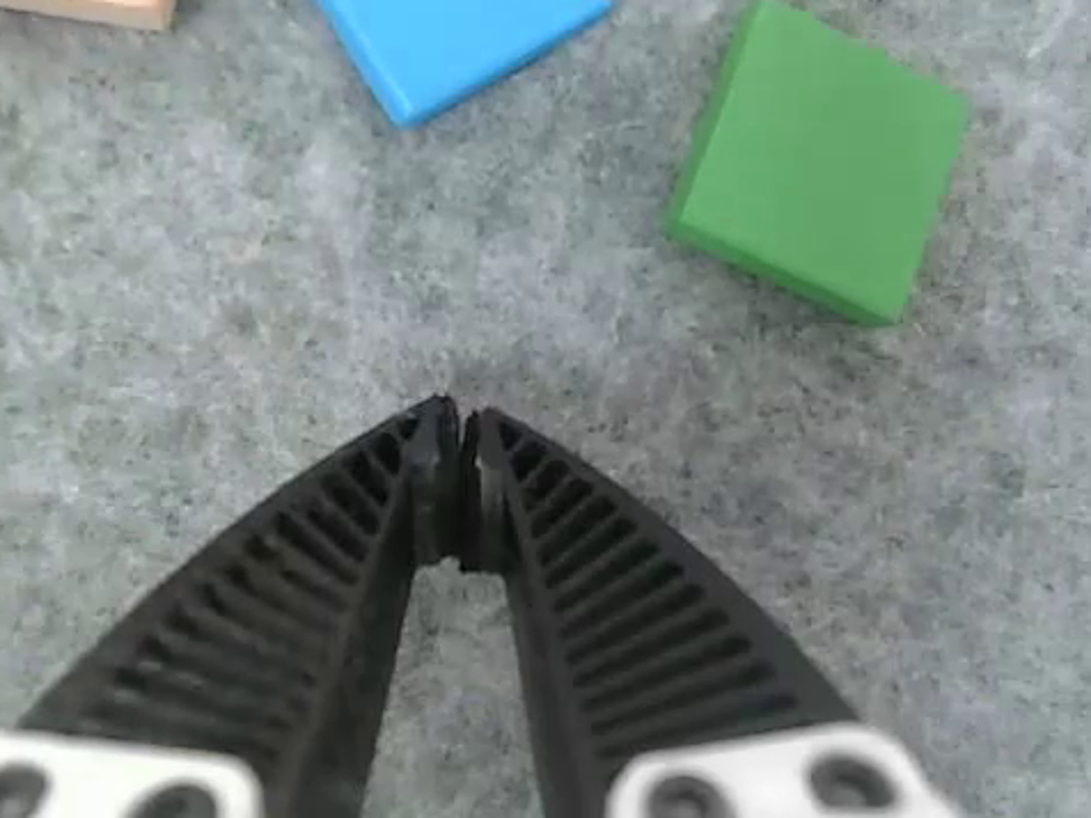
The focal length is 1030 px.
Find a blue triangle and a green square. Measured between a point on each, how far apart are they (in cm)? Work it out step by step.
Blue triangle: pixel (427, 14), depth ≈ 13.6 cm
Green square: pixel (819, 154), depth ≈ 14.3 cm
Offset in the image plane ≈ 5.6 cm
Depth offset = 14.3 - 13.6 = 0.7 cm
Total distance = √(offset in the image plane² + depth offset²) = √(5.6² + 0.7²) = 5.6 cm
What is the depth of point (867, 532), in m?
0.148
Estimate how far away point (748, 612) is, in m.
0.090
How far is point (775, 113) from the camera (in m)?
0.142
